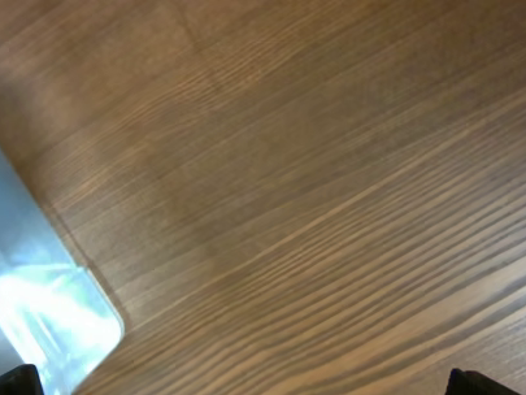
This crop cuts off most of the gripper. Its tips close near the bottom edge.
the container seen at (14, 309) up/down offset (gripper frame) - down by 3 inches
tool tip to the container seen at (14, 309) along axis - 5 inches
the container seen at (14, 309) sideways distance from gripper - left by 5 inches
